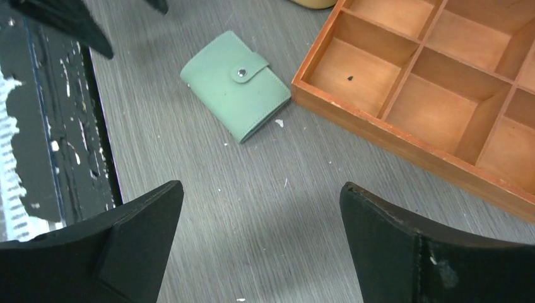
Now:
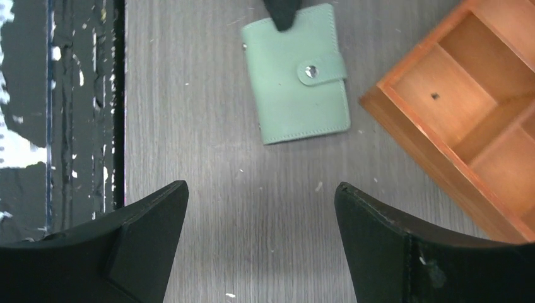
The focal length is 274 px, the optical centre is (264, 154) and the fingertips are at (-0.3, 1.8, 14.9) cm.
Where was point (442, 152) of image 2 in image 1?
[369, 121]
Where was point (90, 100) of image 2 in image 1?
[88, 173]
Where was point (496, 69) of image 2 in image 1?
[383, 43]
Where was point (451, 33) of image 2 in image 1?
[338, 29]
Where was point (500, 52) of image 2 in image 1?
[376, 31]
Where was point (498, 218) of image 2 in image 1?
[437, 160]
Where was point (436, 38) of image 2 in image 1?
[325, 35]
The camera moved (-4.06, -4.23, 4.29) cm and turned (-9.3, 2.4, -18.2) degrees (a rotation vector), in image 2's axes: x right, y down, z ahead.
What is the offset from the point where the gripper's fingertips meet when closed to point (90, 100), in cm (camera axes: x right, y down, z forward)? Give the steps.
In image 1: (88, 173)
Lens distortion: small
Without the rotation = (88, 173) rotated by (9.3, -2.4, 18.2) degrees = (78, 68)
Disparity in y = 68 - 100 = -32 px
Pixels from centre = 68 - 154 = -86 px
Depth = (focal length × move down - pixels from centre × move ahead) / disparity = (274 × (-4.23) - (-86) × 4.29) / (-32) = (-1159.02 - (-368.94)) / (-32) = -790.08 / (-32) = 24.7 cm
Right of the camera ≈ -15.9 cm
Down from the camera ≈ -5.0 cm
Offset = (right, down, depth) - fingertips = (-15.9, -5.0, 24.7) - (-0.3, 1.8, 14.9) = (-15.6, -6.8, 9.8) cm
Would closing now pinch that exact spot? no
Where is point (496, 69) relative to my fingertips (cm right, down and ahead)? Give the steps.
In image 1: (383, 43)
Lens distortion: small
Without the rotation = (383, 43) rotated by (9.3, -2.4, 18.2) degrees = (415, 36)
Disparity in x = 415 - 496 = -81 px
Pixels from centre = 415 - 264 = 151 px
Depth = (focal length × move right - pixels from centre × move ahead) / disparity = (274 × (-4.06) - 151 × 4.29) / (-81) = (-1112.44 - 647.79) / (-81) = -1760.23 / (-81) = 21.7 cm
Right of the camera ≈ 18.7 cm
Down from the camera ≈ -6.9 cm
Offset = (right, down, depth) - fingertips = (18.7, -6.9, 21.7) - (-0.3, 1.8, 14.9) = (19.0, -8.7, 6.8) cm
Would closing now pinch that exact spot? no
